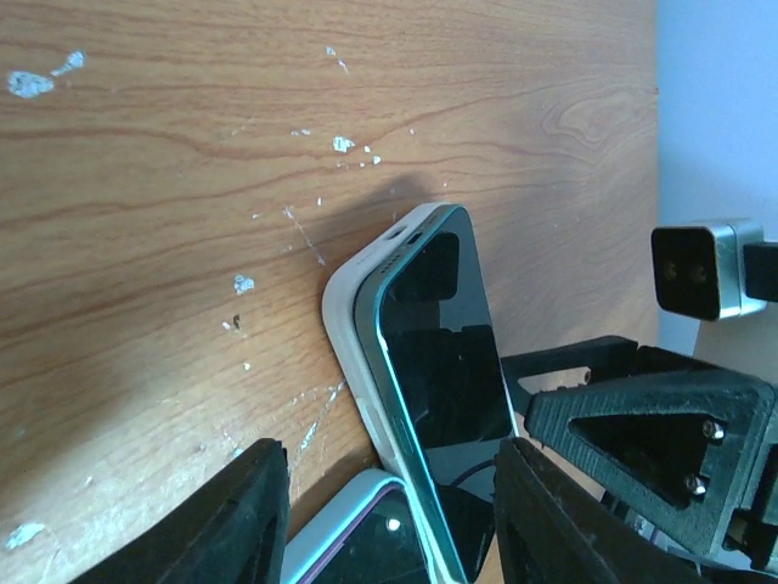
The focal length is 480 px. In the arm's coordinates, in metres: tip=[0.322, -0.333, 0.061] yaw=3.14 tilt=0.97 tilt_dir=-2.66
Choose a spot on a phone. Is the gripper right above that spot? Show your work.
Phone: pixel (360, 540)
Spot straight below the gripper: (242, 421)
Error right in the picture ≈ 0.035 m
Error up in the picture ≈ -0.044 m
Picture right, in the arm's axes = (cos(yaw), sin(yaw)) = (cos(3.14), sin(3.14)) = (-1.000, 0.002)
Picture up, in the arm's axes = (-sin(yaw), cos(yaw)) = (-0.002, -1.000)
Move = error right × picture right + error up × picture up = 0.035 × (-1.000, 0.002) + (-0.044) × (-0.002, -1.000) = (-0.035, 0.044) m
Target = tip + move = (0.322, -0.333) + (-0.035, 0.044) = (0.287, -0.289) m
Length of the move = √((-0.035)² + 0.044²) = 0.056 m
Lined up (within 0.02 m)? 0.056 ≥ 0.02, so no
